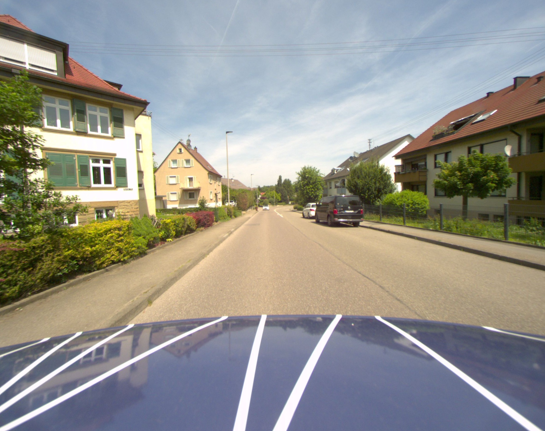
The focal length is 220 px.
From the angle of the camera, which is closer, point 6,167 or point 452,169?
point 6,167

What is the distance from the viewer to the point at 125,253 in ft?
16.7

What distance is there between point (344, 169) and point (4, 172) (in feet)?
143

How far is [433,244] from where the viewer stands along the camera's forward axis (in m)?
8.07

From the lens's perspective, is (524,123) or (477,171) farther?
(524,123)

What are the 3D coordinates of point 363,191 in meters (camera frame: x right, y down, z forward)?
(8.65, -2.37, 21.50)

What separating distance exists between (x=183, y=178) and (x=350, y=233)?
31.6 m

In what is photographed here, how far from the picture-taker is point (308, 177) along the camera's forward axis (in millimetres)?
44757

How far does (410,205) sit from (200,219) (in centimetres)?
1613

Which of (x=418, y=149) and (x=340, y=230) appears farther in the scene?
(x=418, y=149)

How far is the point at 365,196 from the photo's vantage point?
2177 centimetres

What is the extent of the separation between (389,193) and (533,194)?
9.60 meters

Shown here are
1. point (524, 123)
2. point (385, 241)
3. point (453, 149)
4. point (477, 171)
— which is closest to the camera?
point (385, 241)

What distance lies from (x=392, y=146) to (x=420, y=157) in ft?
31.1

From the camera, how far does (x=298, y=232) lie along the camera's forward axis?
39.9 ft

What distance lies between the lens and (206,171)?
35.9 m

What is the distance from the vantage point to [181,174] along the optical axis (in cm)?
3584

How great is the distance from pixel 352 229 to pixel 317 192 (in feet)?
102

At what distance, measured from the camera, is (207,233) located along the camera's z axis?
36.4ft

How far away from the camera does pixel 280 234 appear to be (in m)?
11.6

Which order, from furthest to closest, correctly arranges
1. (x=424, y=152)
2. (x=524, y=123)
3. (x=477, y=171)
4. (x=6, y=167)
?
1. (x=424, y=152)
2. (x=524, y=123)
3. (x=477, y=171)
4. (x=6, y=167)

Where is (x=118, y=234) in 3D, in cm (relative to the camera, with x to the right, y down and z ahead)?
(-349, 43, 488)

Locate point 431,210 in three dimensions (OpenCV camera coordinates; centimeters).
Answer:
(1526, -51, 2199)
